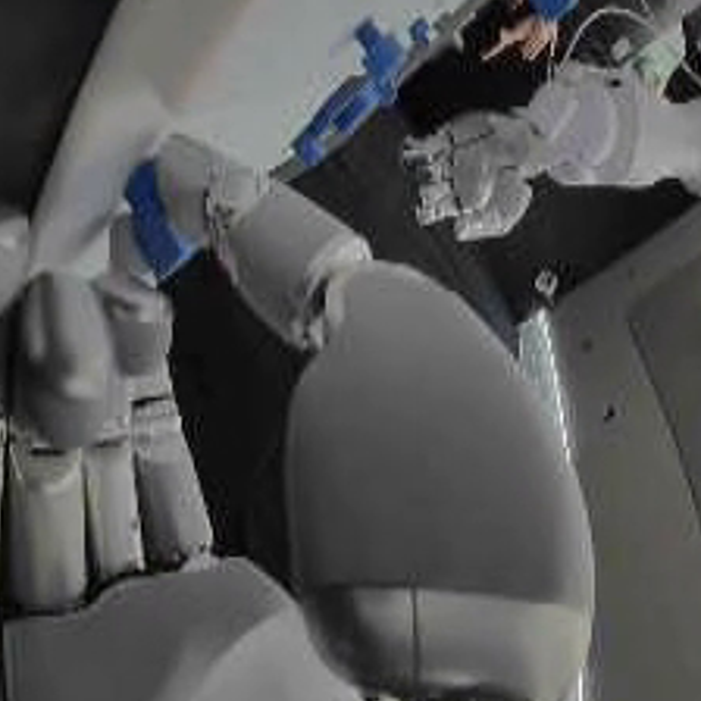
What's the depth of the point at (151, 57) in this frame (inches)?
2
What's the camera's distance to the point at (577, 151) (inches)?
16
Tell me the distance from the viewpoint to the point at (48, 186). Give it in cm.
8
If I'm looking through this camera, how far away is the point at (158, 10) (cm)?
5
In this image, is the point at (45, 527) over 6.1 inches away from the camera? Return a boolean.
false
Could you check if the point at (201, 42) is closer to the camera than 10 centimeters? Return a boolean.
true
